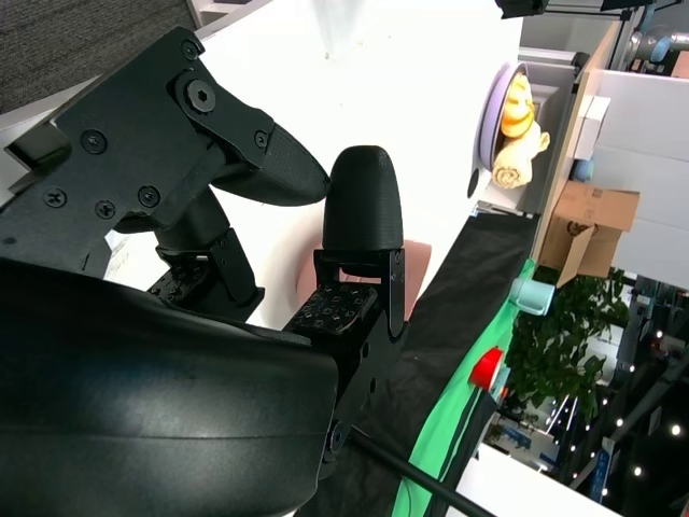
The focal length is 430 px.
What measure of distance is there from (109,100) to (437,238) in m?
0.663

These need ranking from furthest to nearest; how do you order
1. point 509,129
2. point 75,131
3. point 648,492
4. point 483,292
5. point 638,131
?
point 648,492 > point 638,131 > point 483,292 > point 509,129 > point 75,131

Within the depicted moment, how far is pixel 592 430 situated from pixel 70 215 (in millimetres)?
6131

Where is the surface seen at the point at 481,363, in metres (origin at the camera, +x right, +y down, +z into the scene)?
(0.300, 0.228, 0.948)

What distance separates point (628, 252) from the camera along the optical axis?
7.088 ft

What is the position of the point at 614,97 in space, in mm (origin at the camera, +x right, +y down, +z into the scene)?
(1126, -693, 1773)

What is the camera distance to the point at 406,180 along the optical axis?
0.517 metres

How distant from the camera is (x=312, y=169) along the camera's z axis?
4.63 inches

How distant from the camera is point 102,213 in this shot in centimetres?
7.0

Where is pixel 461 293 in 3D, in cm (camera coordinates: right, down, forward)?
(27.1, 7.6, 101.3)

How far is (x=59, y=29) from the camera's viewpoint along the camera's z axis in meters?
0.720

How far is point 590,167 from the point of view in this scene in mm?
1924

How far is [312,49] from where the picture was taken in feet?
0.979

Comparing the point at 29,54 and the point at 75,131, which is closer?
the point at 75,131

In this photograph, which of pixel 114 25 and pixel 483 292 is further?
pixel 483 292

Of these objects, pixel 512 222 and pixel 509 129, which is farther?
pixel 512 222

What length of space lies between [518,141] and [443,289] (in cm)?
44.0

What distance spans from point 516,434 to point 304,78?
5.233 m

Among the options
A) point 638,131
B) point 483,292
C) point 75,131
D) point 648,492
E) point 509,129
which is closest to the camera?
point 75,131

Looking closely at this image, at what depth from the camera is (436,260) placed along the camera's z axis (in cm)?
74.4

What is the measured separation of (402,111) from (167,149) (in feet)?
1.325

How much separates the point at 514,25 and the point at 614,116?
1.459 meters

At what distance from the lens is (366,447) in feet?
2.674
